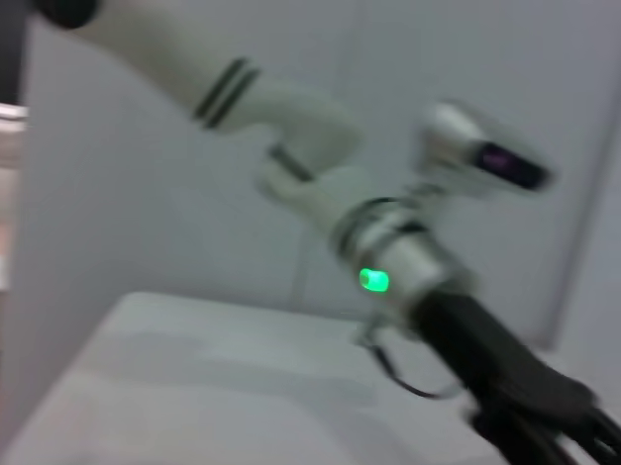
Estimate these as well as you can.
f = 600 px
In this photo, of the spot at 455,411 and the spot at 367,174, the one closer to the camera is the spot at 455,411.
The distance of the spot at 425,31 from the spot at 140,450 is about 23.1 in.
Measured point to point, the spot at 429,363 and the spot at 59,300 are 19.7 in apart.
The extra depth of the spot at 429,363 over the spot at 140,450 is 11.2 in.
